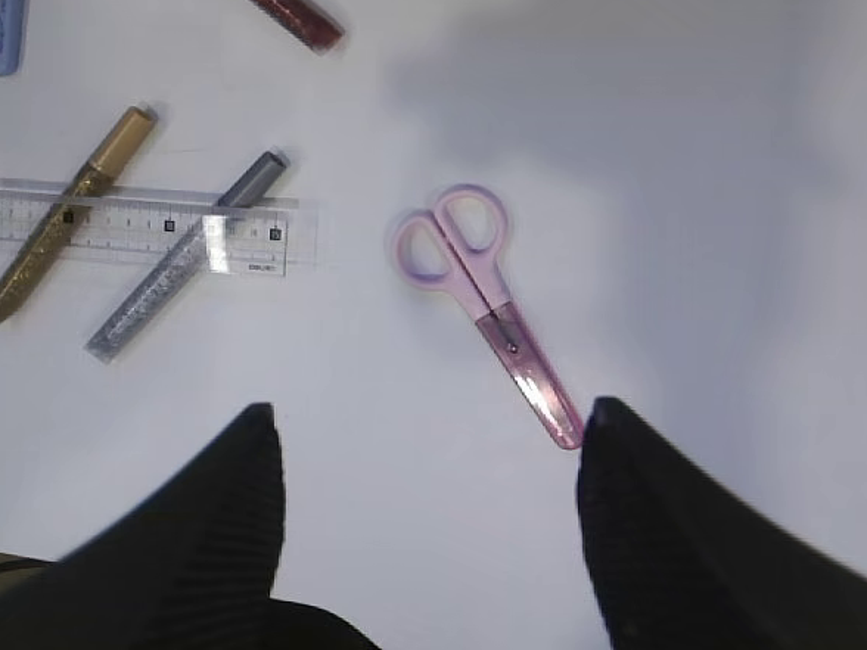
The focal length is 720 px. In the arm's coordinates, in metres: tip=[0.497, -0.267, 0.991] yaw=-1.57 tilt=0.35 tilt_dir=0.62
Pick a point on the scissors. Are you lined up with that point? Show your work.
Scissors: at (471, 277)
Going straight down, the gripper lands at: (511, 261)
Gap right in the picture ≈ -0.017 m
Gap up in the picture ≈ -0.007 m
Picture right, in the arm's axes = (cos(yaw), sin(yaw)) = (cos(-1.57), sin(-1.57)) = (0.001, -1.000)
Picture up, in the arm's axes = (-sin(yaw), cos(yaw)) = (1.000, 0.001)
Move = gap right × picture right + gap up × picture up = -0.017 × (0.001, -1.000) + (-0.007) × (1.000, 0.001) = (-0.007, 0.017) m
New position = tip + move = (0.497, -0.267) + (-0.007, 0.017) = (0.490, -0.250) m
Distance to move = √((-0.007)² + 0.017²) = 0.018 m
Lined up (within 0.02 m)? 0.018 < 0.02, so yes
